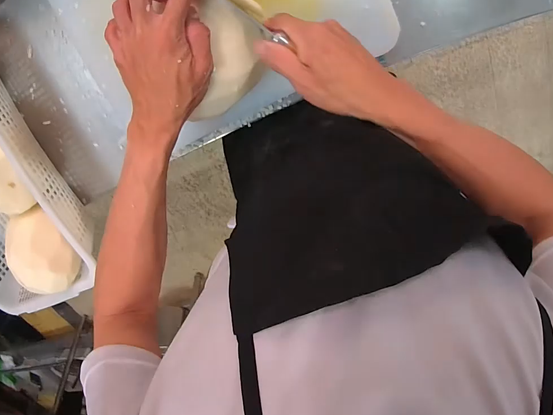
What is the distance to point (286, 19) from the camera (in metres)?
0.284

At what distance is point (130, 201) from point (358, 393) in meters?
0.262

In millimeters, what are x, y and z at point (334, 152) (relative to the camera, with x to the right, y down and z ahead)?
(63, -60, 369)

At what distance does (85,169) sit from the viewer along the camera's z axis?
1.675 ft

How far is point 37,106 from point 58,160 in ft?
0.328

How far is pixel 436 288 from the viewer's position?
7.44 inches

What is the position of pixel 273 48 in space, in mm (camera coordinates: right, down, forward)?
(-4, -140, 285)

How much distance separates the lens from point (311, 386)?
0.557 ft

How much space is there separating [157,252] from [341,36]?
284mm

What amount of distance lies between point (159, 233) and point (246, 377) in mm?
211

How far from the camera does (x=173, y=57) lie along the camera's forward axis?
10.53 inches

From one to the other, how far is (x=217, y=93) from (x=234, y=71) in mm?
29

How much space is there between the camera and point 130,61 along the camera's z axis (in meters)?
0.272

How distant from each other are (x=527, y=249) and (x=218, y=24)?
32.6cm

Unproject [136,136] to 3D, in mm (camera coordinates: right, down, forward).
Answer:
(-133, -65, 306)

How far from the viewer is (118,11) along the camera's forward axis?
25.8cm

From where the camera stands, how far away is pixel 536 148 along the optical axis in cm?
146.8

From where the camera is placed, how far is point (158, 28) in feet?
0.838
